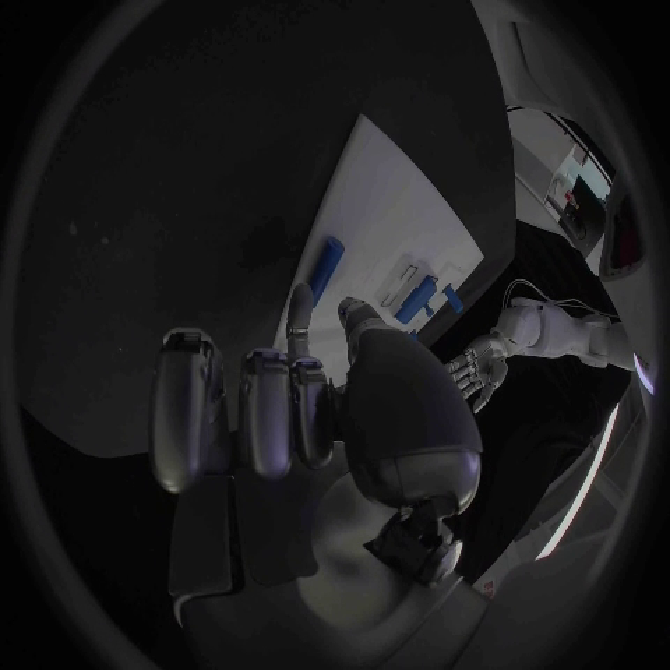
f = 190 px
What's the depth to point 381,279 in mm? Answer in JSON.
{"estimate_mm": 201}
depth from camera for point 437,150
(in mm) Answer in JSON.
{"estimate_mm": 109}
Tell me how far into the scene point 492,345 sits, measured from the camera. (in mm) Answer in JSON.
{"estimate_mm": 334}
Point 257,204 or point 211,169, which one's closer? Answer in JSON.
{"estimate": "point 211,169"}
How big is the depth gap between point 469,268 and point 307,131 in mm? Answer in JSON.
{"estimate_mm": 236}
